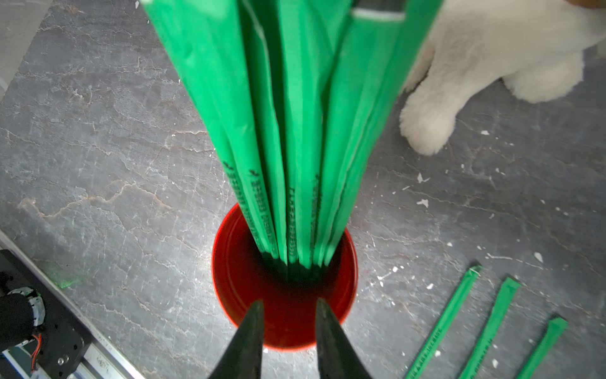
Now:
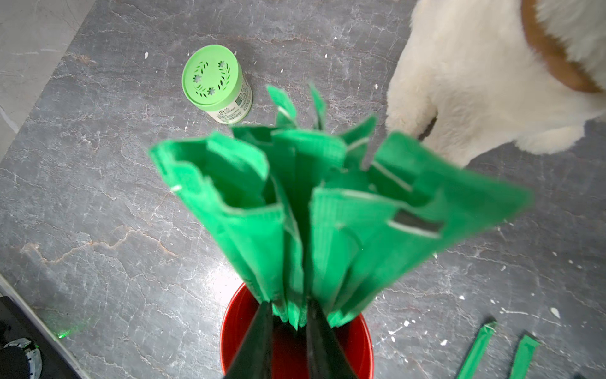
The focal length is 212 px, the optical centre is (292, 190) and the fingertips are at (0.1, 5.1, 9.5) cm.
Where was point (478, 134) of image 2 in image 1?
[474, 65]
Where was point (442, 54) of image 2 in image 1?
out of view
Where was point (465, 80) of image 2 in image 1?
[464, 6]
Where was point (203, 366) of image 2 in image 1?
[199, 311]
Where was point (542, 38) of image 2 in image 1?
out of view
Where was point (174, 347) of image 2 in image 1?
[171, 294]
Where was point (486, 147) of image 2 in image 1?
[481, 82]
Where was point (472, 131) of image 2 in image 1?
[467, 63]
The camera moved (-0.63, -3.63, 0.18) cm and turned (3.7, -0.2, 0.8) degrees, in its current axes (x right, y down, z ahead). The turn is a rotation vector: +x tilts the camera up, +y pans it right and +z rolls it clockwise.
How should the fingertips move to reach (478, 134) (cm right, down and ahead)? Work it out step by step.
Same point in image 1: (474, 65)
Lens distortion: small, but non-square pixels can throw off triangulation
Depth by eye ≈ 15.5 cm
Right of the camera ≈ 13.7 cm
Down from the camera ≈ -3.8 cm
From the fingertips = (right, down, depth) - fingertips = (13.7, -3.8, 15.5) - (0.1, 5.1, 9.5) = (13.6, -8.9, 6.0) cm
Between the fingers? no
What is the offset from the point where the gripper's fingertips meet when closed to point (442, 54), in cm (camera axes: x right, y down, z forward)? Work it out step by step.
Same point in image 1: out of view, so can't triangulate
Depth by eye ≈ 16.2 cm
Right of the camera ≈ 11.6 cm
Down from the camera ≈ -9.7 cm
From the fingertips = (right, down, depth) - fingertips = (11.6, -9.7, 16.2) - (0.1, 5.1, 9.5) = (11.5, -14.8, 6.7) cm
Between the fingers? no
